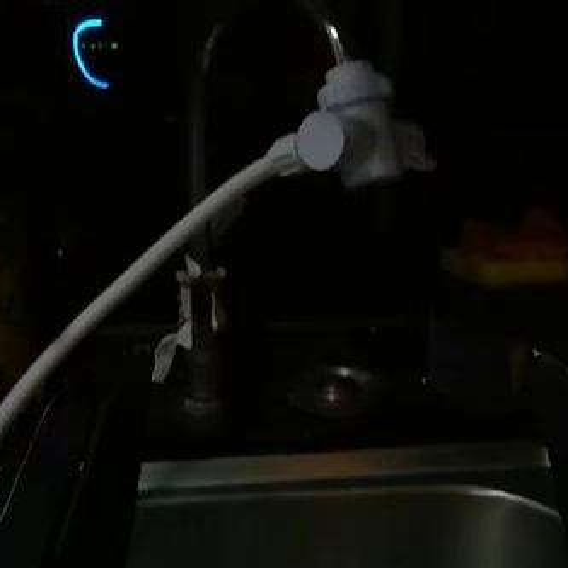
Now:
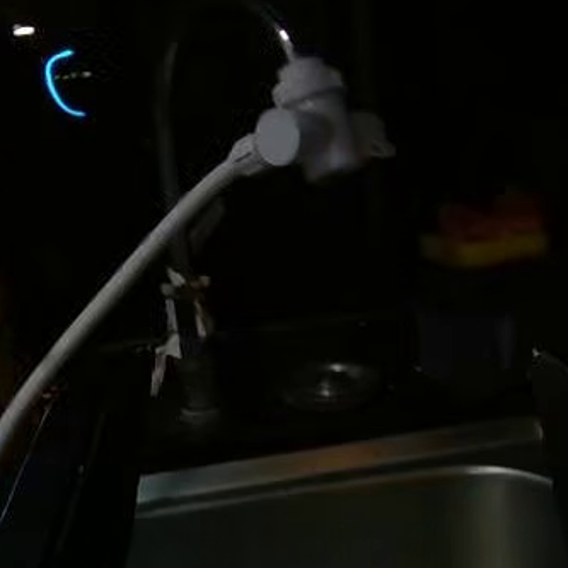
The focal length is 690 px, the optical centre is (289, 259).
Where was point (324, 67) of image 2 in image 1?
[374, 73]
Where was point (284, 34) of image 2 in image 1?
[334, 34]
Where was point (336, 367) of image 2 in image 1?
[343, 372]
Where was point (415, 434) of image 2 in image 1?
[417, 449]
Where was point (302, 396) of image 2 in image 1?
[307, 398]
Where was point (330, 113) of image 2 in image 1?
[374, 121]
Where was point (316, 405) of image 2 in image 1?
[320, 408]
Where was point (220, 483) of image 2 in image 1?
[218, 479]
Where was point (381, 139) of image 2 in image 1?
[421, 151]
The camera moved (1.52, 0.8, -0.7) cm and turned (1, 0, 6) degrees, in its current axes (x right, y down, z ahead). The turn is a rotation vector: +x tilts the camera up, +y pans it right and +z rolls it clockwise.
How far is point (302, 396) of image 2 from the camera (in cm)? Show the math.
In image 1: (307, 398)
Lens distortion: small
Corrected for the turn = (307, 398) rotated by (-1, 0, -6) degrees = (322, 408)
Shift in x = 322 − 302 = 20 px
Pixels from centre = 322 − 289 = 33 px
Depth = (focal length × move right − pixels from centre × move ahead) / shift = (690 × 1.52 − 33 × (-0.7)) / 20 = (1048.8 − (-23.1)) / 20 = 1071.9 / 20 = 53.6 cm
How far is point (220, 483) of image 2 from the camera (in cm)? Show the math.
In image 1: (218, 479)
Lens distortion: small
Corrected for the turn = (218, 479) rotated by (-1, 0, -6) degrees = (242, 499)
Shift in x = 242 − 220 = 22 px
Pixels from centre = 242 − 289 = -47 px
Depth = (focal length × move right − pixels from centre × move ahead) / shift = (690 × 1.52 − (-47) × (-0.7)) / 22 = (1048.8 − 32.9) / 22 = 1015.9 / 22 = 46.2 cm
